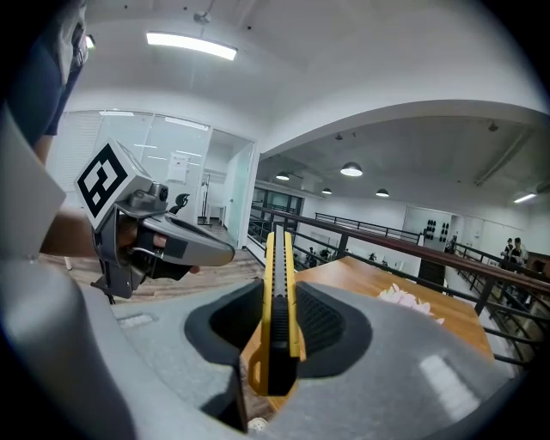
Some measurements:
**Question:** Using depth, how far is point (216, 105) from point (259, 193)? Reply in plain English.
**Answer:** ~4.43 m

**Question:** Camera distance of point (216, 105)? Reply in plain English.
**Answer:** The camera is 2.04 m from point (216, 105).

**Question:** How far is point (323, 143) from me, looking through this camera? Reply in plain English.
**Answer:** The depth is 3.84 m.

